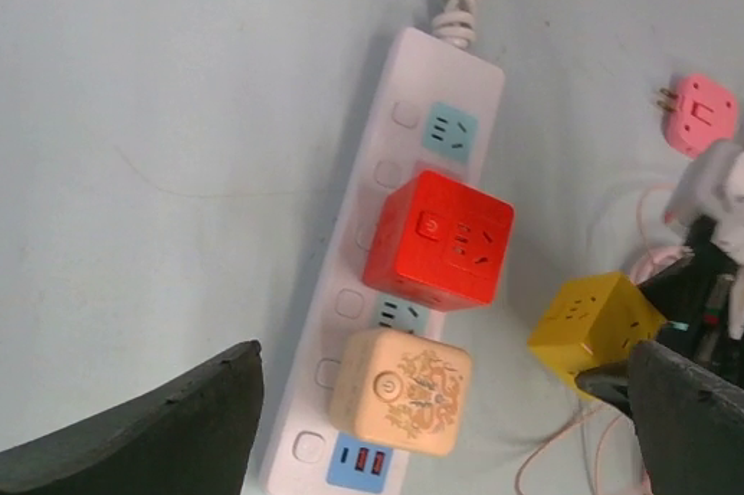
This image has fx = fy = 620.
Scrolling through this picture from its lower end, which of the yellow cube at (600, 318) or the white power strip at (330, 472) do you come across first? the white power strip
If the yellow cube at (600, 318) and the red socket cube at (443, 230) traded places in a tray, with the red socket cube at (443, 230) moving to where the yellow cube at (600, 318) is, which way in the image would the red socket cube at (443, 230) move, left or right? right
Should the gripper head right in the camera's view if it wants to get sideways closer to the white power strip at (330, 472)? no
For a person standing opposite the camera and facing it, which side of the red socket cube at (443, 230) is the yellow cube at (600, 318) on from their point of view, right or left? left
